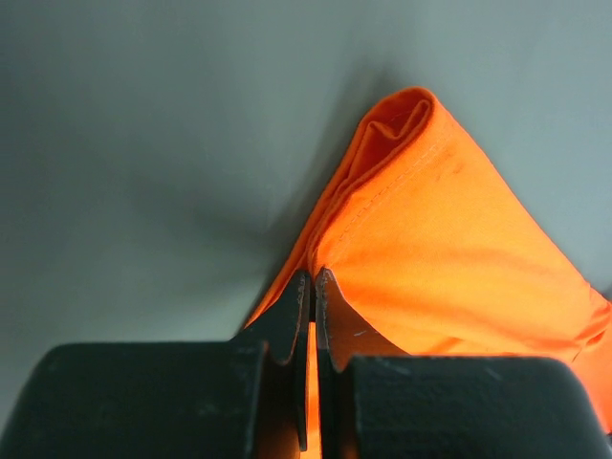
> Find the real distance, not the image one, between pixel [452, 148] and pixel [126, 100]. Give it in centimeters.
Around 13.3 centimeters.
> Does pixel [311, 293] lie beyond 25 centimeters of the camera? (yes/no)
No.
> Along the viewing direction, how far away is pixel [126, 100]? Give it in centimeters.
Around 9.8 centimeters.
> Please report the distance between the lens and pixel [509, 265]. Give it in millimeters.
249 millimeters, roughly.
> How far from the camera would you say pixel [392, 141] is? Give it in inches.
Around 5.9 inches.
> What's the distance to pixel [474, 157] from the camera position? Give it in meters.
0.179 meters or so.
